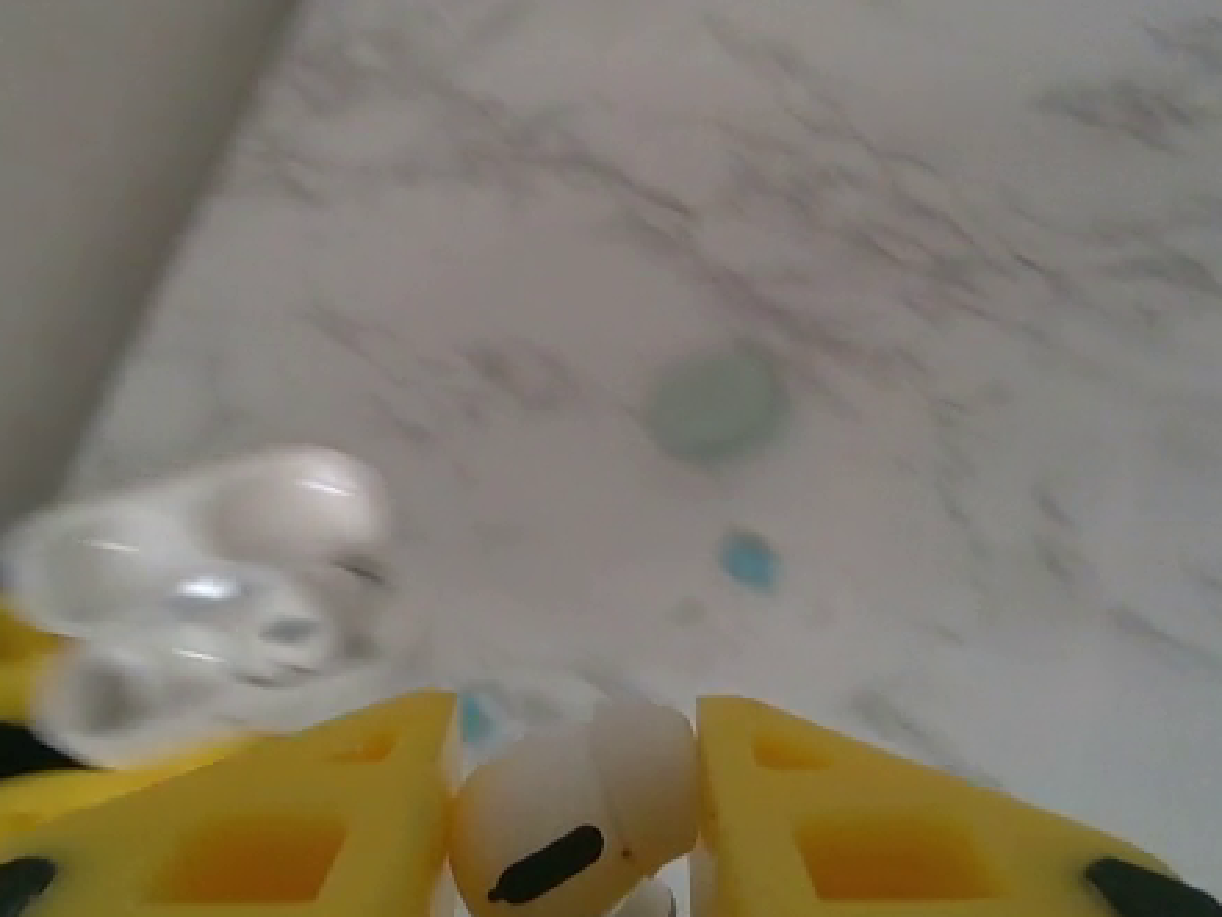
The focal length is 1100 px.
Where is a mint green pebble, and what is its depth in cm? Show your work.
Pixel: (713, 403)
Edges: (648, 429), (782, 385)
Span in the image = sqrt((782 - 648)**2 + (429 - 385)**2) = 141 px
Real span ~ 6.6 cm
Distance = focal length * real span / span in the image = 1100 * 6.6 / 141 = 51.5 cm
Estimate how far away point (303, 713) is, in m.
0.170
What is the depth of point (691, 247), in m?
0.548
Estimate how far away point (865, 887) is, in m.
0.071
